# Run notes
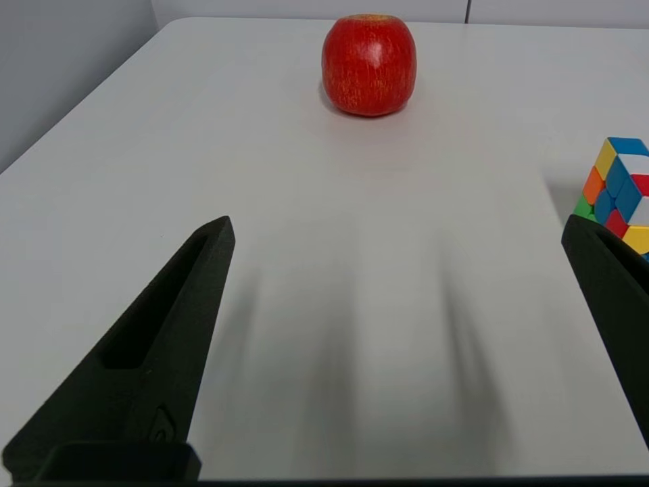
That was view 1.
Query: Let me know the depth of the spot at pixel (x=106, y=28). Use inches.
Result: About 18.0 inches.
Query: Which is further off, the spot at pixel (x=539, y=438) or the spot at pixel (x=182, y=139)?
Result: The spot at pixel (x=182, y=139).
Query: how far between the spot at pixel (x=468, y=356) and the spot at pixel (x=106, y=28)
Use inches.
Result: About 18.4 inches.
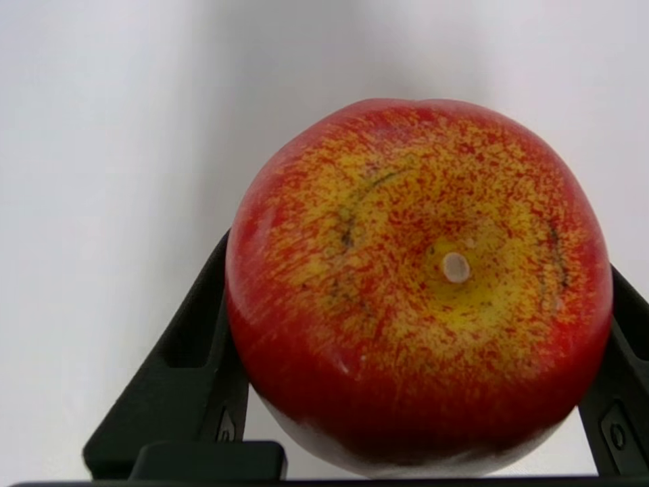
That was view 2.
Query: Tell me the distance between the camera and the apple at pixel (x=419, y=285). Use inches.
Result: About 2.7 inches.
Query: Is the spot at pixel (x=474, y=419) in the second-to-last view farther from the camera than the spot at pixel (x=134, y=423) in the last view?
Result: Yep.
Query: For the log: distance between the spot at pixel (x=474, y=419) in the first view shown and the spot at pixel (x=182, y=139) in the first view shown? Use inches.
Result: About 11.4 inches.
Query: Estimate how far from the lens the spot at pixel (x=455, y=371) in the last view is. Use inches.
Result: About 2.5 inches.
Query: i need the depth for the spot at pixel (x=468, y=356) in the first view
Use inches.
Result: About 7.5 inches.
